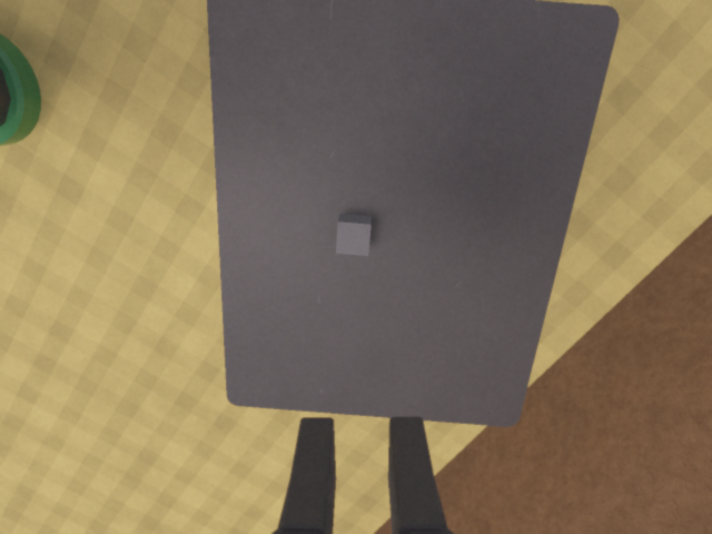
Roughly how far is point column 75, row 142 from the cube seen at column 353, row 234 in the actual scene? Answer in a sentence.
Point column 75, row 142 and the cube seen at column 353, row 234 are 24.1 cm apart.
What is the distance between the camera and point column 230, row 135? Answer in a sentence.
In this image, the depth of point column 230, row 135 is roughly 34.6 cm.
Check whether the cube seen at column 353, row 234 lies at a greater depth than point column 217, row 458. (Y/N)
N
Which is at a greater distance from the camera, point column 333, row 139 or point column 194, row 343? Answer in a sentence.
When point column 333, row 139 and point column 194, row 343 are compared by camera distance, the farther is point column 194, row 343.
